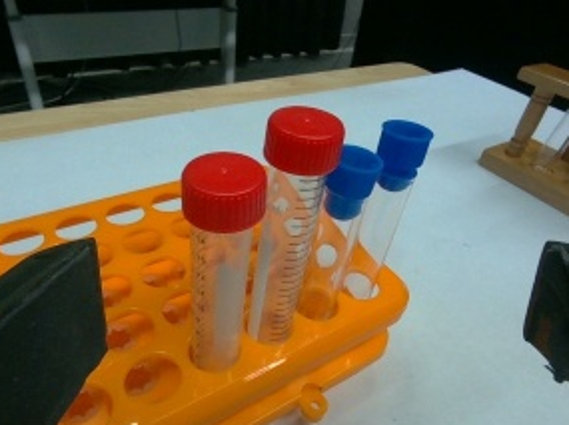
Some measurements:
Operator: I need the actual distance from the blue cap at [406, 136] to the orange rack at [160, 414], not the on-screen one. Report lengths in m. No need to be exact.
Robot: 0.11 m
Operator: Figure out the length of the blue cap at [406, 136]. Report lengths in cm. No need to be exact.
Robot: 2 cm
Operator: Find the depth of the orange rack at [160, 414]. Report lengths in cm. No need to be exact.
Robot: 13 cm
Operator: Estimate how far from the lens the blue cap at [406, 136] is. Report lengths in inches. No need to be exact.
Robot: 5 in
